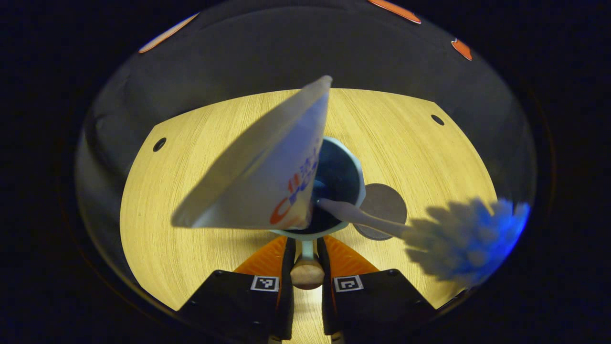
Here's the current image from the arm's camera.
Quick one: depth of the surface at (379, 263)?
~179 mm
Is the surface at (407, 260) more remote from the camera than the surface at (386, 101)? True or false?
false
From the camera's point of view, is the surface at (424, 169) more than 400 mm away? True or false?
false
